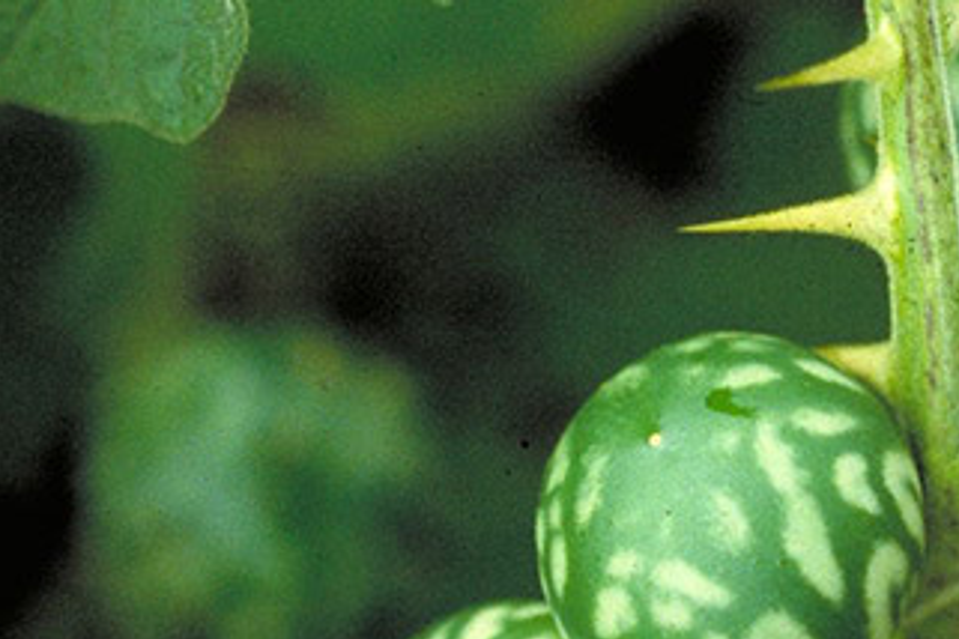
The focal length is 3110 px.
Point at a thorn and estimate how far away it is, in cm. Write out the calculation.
Position in the image: (820, 219)
Edge pixels: (682, 228), (885, 213)
Apparent size = sqrt((885 - 682)^2 + (228 - 213)^2) = 204 px
True size: about 1.3 cm
Distance from the camera = focal length * true size / apparent size = 3110 * 1.3 / 204 = 19.8 cm
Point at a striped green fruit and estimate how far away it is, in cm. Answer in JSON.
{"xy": [730, 532], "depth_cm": 19.4}
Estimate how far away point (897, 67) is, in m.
0.196
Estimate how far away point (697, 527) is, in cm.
19.5
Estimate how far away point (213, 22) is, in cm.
20.0
